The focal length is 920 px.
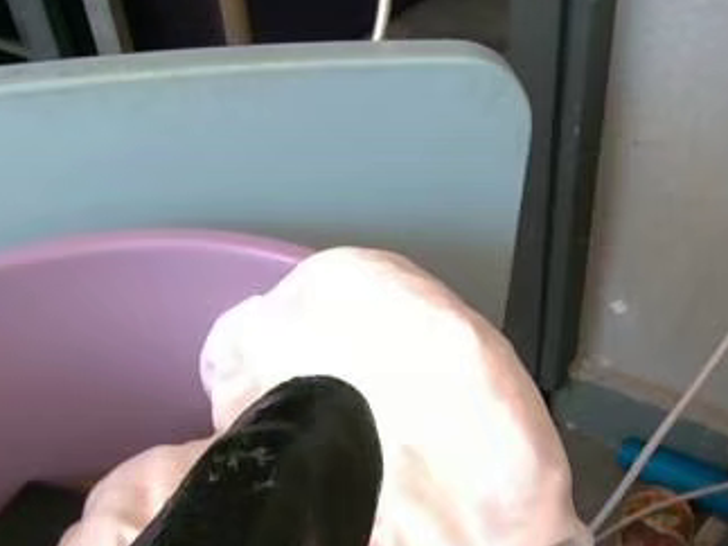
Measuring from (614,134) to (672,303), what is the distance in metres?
0.193

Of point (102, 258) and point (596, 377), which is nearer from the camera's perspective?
point (102, 258)

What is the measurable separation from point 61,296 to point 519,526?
0.249 metres

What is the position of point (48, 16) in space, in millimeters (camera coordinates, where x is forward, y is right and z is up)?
(1216, -376, 307)

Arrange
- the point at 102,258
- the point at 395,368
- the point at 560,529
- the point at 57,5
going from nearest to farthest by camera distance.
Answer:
the point at 560,529
the point at 395,368
the point at 102,258
the point at 57,5

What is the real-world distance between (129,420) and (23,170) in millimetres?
127

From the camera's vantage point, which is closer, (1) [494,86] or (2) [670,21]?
(1) [494,86]

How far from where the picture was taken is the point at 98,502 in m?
0.382

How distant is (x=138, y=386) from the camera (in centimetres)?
46.1

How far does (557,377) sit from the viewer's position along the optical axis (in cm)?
103.3

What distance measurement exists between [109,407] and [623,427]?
2.355ft

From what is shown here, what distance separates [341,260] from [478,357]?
0.262 feet

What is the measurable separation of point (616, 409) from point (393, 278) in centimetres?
72.2

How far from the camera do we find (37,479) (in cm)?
47.3

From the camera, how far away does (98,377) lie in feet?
1.499

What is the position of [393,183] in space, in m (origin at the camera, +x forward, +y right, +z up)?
(0.468, 0.016, 0.044)

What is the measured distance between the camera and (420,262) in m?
0.491

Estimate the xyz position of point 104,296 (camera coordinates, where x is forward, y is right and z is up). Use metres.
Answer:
(0.443, -0.117, -0.012)

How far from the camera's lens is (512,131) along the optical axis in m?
0.458

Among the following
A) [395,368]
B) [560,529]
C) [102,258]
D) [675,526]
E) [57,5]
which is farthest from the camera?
[57,5]

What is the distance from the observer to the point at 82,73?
0.442m

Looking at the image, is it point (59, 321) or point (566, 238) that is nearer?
point (59, 321)

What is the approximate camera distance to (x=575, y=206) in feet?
2.968
